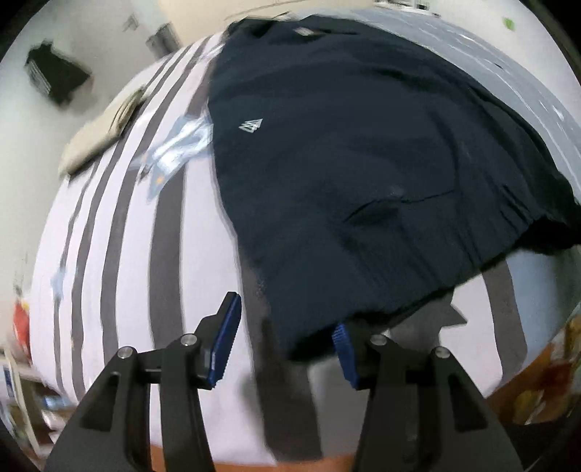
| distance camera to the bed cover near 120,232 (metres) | 0.206 |
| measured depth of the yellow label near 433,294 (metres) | No yellow label in view. |
